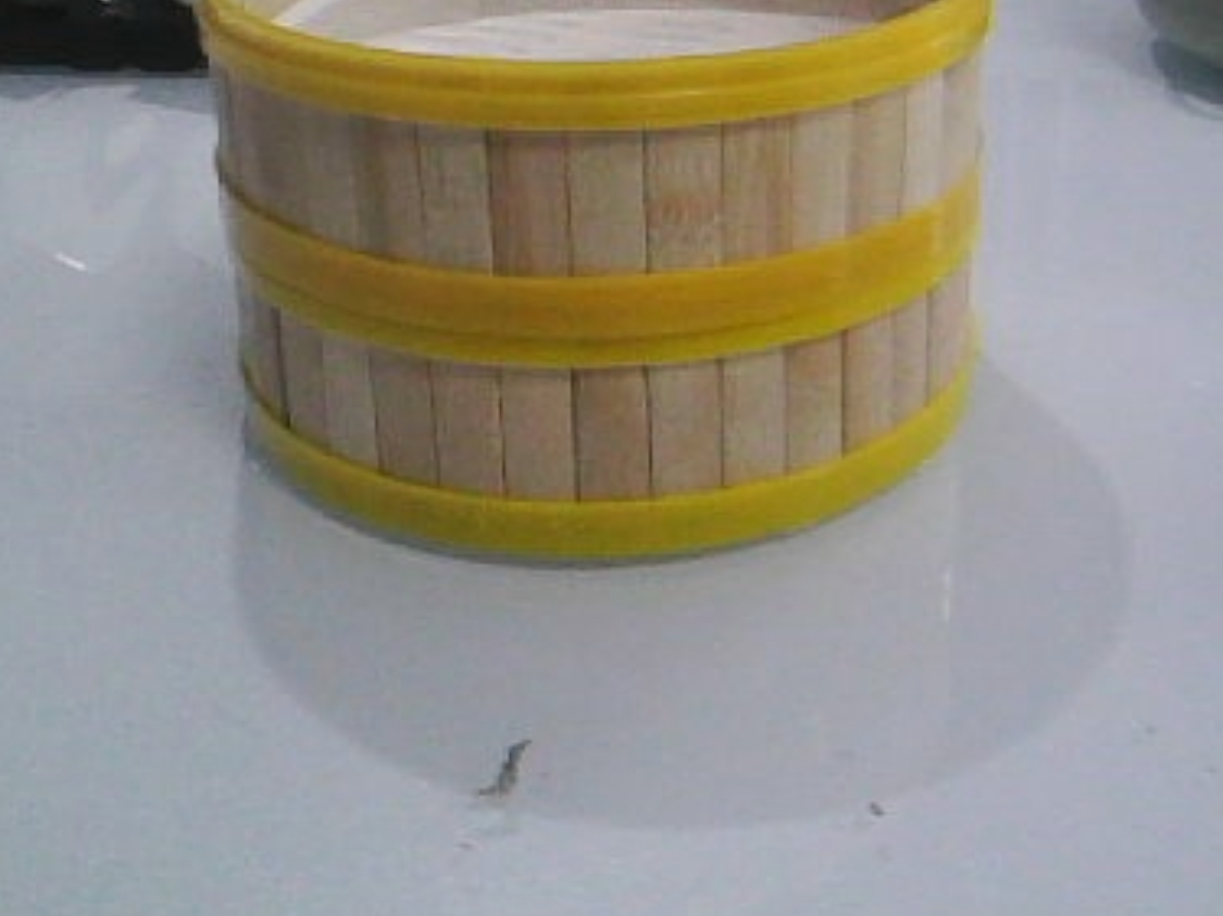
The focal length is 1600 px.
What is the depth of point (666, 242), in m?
0.372
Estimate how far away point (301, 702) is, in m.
0.359
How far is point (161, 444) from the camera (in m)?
0.461
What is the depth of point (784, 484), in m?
0.404
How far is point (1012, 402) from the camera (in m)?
0.479
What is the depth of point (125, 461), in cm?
45.2
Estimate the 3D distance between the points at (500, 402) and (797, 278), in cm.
7.7
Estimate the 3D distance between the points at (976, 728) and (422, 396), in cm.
15.2
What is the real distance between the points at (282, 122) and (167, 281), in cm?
19.9
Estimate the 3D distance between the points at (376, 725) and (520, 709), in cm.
3.1
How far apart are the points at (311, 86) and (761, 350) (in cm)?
12.3
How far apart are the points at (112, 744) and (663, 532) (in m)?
0.134
